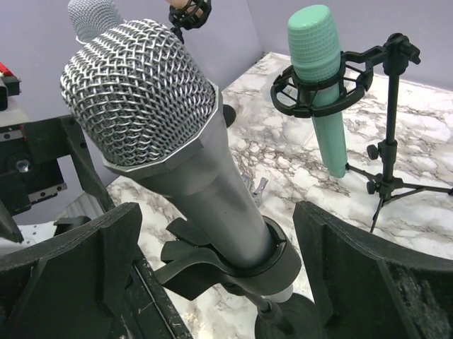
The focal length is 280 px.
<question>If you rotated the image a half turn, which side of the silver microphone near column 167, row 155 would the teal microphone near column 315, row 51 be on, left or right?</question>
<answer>Left</answer>
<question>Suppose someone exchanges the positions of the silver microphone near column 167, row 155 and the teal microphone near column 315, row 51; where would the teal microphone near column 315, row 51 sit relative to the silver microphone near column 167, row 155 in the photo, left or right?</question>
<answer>Left</answer>
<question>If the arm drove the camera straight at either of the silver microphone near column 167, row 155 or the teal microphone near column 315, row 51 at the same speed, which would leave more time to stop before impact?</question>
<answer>The teal microphone</answer>
